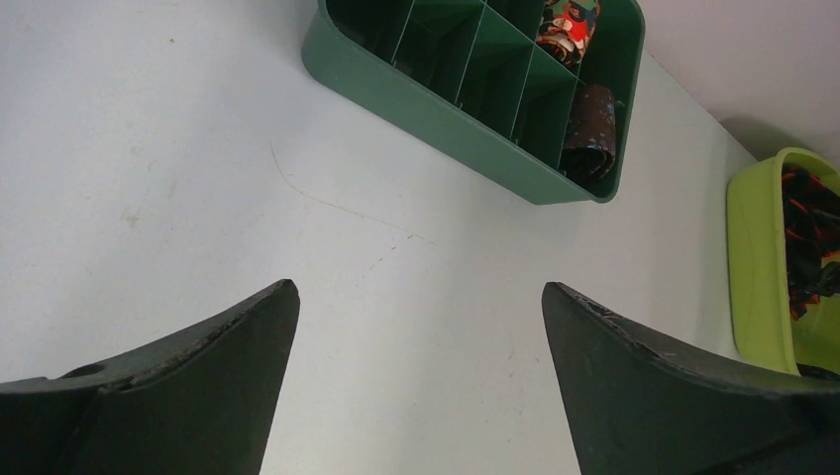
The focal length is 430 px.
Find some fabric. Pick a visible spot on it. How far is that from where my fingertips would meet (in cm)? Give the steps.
Where the fingertips would meet: at (415, 289), depth ≈ 14.9 cm
Fabric: at (587, 160), depth ≈ 40.9 cm
Forward = object depth - fingertip depth = 40.9 - 14.9 = 26.0 cm
Right of the fingertips ≈ 16.1 cm
Down from the fingertips ≈ -9.3 cm
Straight-line distance = √(forward² + right² + down²) = √(26.0² + 16.1² + (-9.3)²) = 32.0 cm
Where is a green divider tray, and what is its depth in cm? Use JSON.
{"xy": [439, 63], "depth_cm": 39.4}
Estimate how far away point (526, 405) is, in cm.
43.3
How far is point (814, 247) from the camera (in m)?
0.664
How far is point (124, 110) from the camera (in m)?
0.280
